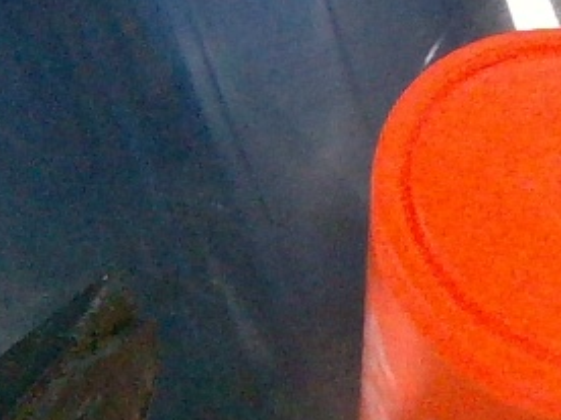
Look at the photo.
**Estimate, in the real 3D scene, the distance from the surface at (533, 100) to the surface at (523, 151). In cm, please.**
0.8 centimeters

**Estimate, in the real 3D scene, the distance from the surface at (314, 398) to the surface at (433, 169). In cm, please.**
8.8 centimeters

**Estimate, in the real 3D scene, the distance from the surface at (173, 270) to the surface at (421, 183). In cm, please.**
11.3 centimeters

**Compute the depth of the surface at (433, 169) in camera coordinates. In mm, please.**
85 millimeters

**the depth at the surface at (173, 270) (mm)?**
190 millimeters

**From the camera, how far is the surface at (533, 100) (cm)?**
8.9 centimeters

